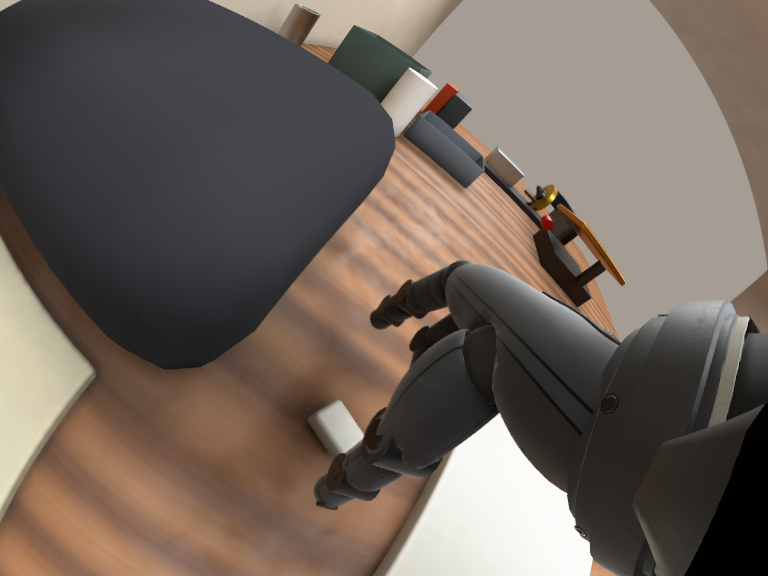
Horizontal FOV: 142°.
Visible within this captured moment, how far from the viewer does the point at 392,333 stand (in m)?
0.27

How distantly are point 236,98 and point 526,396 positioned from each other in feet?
0.44

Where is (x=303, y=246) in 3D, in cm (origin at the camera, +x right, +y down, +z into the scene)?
(-3.4, -1.7, 12.6)

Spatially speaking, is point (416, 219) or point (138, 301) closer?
point (138, 301)

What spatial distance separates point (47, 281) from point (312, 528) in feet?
0.72

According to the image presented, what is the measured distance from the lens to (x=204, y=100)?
82mm

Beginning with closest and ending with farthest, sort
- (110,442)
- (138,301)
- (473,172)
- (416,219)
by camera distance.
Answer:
(138,301), (110,442), (416,219), (473,172)

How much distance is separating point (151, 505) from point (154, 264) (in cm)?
12.7

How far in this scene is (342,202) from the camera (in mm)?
154

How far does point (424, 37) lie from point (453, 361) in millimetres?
2243

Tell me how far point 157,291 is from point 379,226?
0.29 metres

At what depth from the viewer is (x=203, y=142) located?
76 millimetres

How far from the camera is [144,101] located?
2.67 inches

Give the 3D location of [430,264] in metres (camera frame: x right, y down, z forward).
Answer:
(0.056, -0.028, 0.367)

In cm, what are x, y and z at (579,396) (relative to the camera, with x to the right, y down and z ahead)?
(3.9, 2.2, 5.1)

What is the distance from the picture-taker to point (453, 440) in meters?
0.09

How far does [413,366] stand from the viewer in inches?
3.79

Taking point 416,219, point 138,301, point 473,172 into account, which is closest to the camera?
point 138,301

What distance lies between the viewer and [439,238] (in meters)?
0.42

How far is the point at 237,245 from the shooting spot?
3.38 inches

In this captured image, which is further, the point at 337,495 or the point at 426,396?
the point at 337,495

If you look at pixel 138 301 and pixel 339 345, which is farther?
pixel 339 345

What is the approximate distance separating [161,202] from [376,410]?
0.19m
